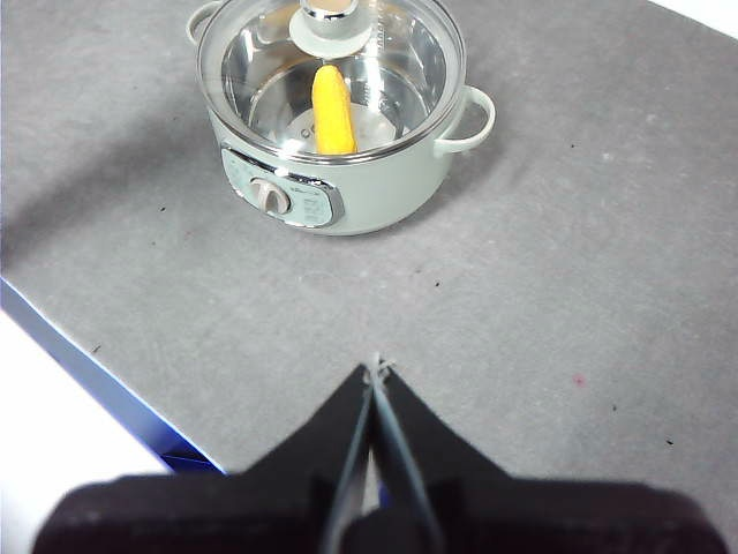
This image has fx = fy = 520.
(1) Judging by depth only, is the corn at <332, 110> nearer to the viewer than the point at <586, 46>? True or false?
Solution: True.
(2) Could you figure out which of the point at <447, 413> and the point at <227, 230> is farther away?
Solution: The point at <227, 230>.
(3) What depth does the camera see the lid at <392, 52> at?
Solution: 536mm.
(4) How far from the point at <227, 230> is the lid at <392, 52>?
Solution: 251mm.
